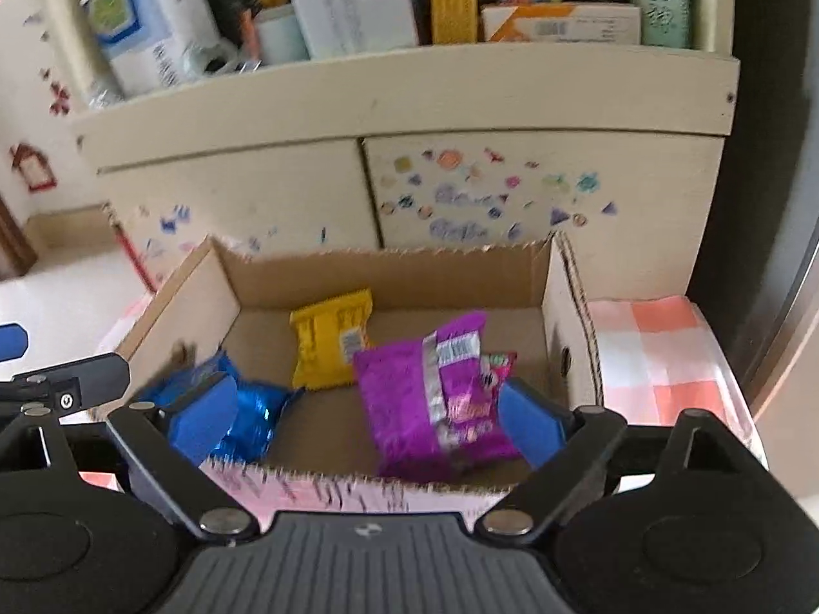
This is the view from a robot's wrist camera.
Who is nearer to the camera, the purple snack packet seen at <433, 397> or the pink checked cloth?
The purple snack packet, it seems.
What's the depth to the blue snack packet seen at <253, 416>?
About 11 inches from the camera.
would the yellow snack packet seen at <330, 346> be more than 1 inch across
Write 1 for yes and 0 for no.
1
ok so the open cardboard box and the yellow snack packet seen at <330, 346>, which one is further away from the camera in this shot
The yellow snack packet sits farther back.
